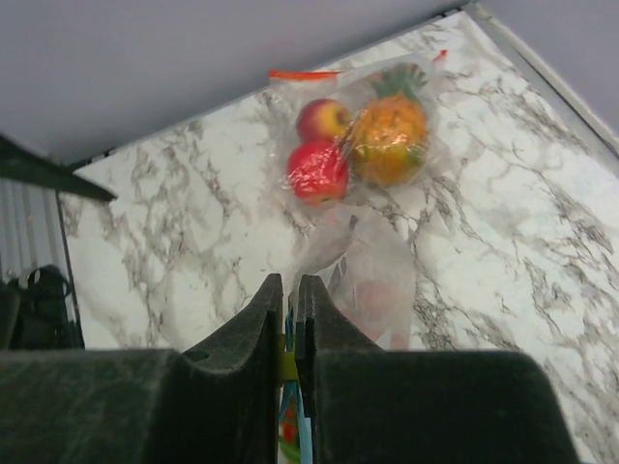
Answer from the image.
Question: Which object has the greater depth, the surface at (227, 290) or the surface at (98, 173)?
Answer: The surface at (98, 173).

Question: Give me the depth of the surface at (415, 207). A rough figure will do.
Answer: 49 cm.

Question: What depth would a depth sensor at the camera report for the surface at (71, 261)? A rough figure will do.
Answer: 52 cm.

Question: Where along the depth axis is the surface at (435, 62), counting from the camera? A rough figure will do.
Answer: 58 cm.

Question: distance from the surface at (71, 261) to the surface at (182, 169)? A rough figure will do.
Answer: 20 cm.

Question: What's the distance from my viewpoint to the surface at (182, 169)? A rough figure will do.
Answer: 56 cm.

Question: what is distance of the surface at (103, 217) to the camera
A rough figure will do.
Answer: 54 cm.

